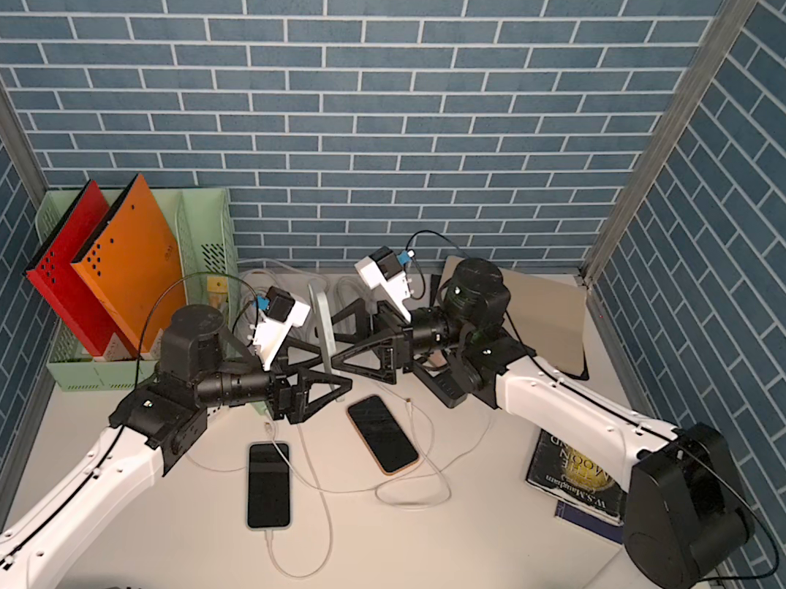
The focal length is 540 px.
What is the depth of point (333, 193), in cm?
110.5
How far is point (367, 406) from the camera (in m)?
1.003
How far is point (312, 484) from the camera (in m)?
0.917
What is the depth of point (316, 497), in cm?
90.5
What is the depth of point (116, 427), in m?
0.539
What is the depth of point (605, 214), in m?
1.162
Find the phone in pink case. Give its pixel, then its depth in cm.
(390, 445), 95.2 cm
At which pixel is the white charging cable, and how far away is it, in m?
(439, 465), 0.938 m
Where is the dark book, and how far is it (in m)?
(592, 492), 0.880 m
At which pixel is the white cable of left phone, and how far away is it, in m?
(323, 495), 0.905 m
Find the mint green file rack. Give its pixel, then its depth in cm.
(55, 205), 100.3 cm
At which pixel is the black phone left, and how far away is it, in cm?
(268, 471), 91.6 cm
